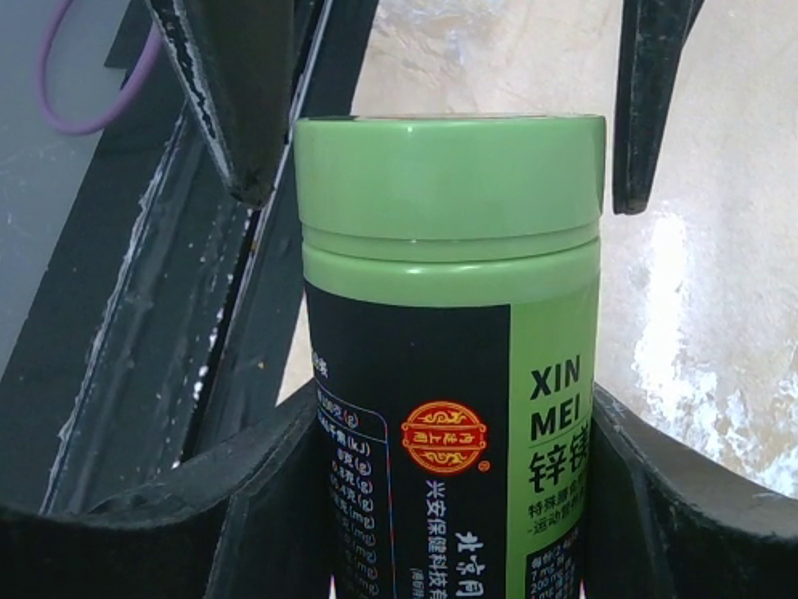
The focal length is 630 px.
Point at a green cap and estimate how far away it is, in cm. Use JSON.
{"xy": [453, 179], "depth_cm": 8.1}
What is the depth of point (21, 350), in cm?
33.6
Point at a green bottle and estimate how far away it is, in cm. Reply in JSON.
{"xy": [453, 248], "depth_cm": 8.4}
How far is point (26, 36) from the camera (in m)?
0.42
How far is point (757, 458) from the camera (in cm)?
27.9
